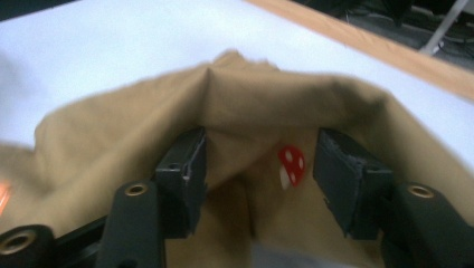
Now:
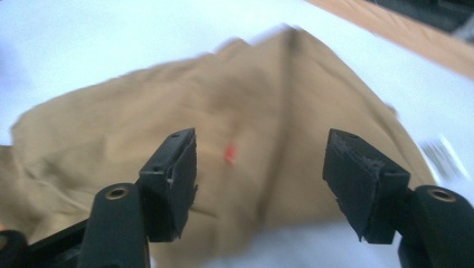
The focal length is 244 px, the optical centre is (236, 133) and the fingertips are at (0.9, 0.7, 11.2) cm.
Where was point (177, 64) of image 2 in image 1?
[180, 71]
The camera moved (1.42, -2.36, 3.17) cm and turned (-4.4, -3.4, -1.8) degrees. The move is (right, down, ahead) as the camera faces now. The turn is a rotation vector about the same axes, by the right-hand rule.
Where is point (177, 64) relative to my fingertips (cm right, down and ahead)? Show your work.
In image 1: (180, 71)
Lens distortion: small
With the camera's turn undone = (180, 71) rotated by (4.4, 3.4, 1.8) degrees = (196, 50)
Parallax in x = 196 - 177 = 19 px
Pixels from centre = 196 - 236 = -40 px
Depth = (focal length * move right - pixels from centre * move ahead) / parallax = (244 * 1.42 - (-40) * 3.17) / 19 = (346.48 - (-126.8)) / 19 = 473.28 / 19 = 24.9 cm
Right of the camera = (x - centre x) * depth / focal length = (177 - 236) * 24.9 / 244 = -6.0 cm
Down from the camera = (y - centre y) * depth / focal length = (64 - 133) * 24.9 / 244 = -7.0 cm
Offset = (right, down, depth) - fingertips = (-6.0, -7.0, 24.9) - (0.9, 0.7, 11.2) = (-6.9, -7.7, 13.7) cm
Between the fingers? no
